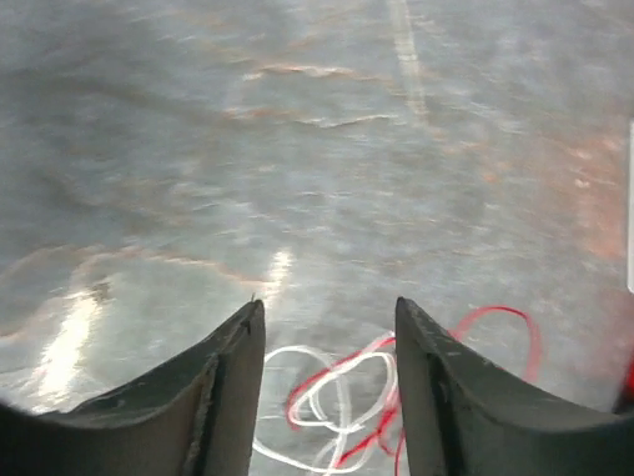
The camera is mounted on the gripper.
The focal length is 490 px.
Of the spot at (x=84, y=244) and the spot at (x=522, y=337), which one is farther from the camera?
A: the spot at (x=84, y=244)
B: the spot at (x=522, y=337)
B
Is the spot at (x=125, y=322) less than 7cm away from where the picture was taken?
A: Yes
B: No
B
How far do you reckon the spot at (x=84, y=244) is from the spot at (x=292, y=280)?
A: 6.4cm
B: 9.2cm
C: 4.4cm
B
How much distance separates the camera from the spot at (x=60, y=257)?
A: 3.5cm
B: 16.7cm
C: 36.2cm
D: 7.7cm
B
Guess how far the spot at (x=292, y=280) is from the lens.
A: 13.9cm
B: 22.9cm
C: 8.5cm
B
What's the distance from my viewpoint to the spot at (x=209, y=257)?
A: 35.9cm
B: 20.0cm
B
